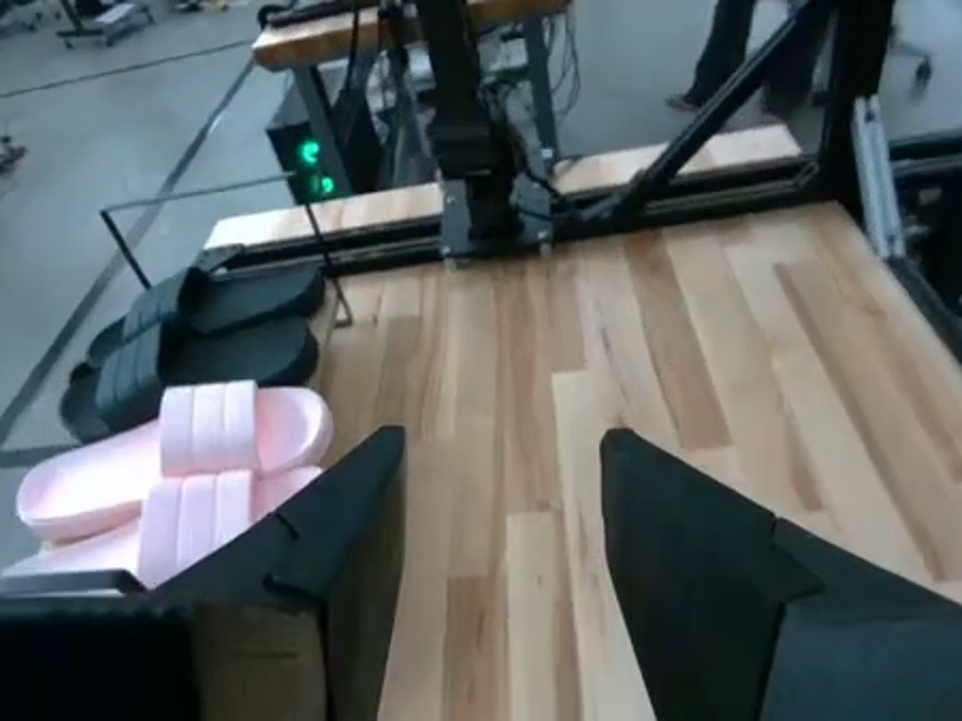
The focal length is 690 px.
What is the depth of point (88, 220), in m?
3.24
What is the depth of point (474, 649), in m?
0.46
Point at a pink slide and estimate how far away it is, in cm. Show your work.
Position in the image: (229, 425)
Opposite edges: (18, 497), (323, 400)
Size in the image = √((323 - 18)² + (497 - 400)²) = 320 px
Physical size ≈ 24.9 cm
Depth = focal length · physical size / size in the image = 690 · 24.9 / 320 = 53.7 cm
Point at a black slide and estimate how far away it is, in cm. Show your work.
Position in the image: (169, 357)
Opposite edges: (62, 399), (309, 332)
Size in the image = √((309 - 62)² + (399 - 332)²) = 256 px
Physical size ≈ 23.9 cm
Depth = focal length · physical size / size in the image = 690 · 23.9 / 256 = 64.4 cm
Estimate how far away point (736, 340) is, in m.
0.62
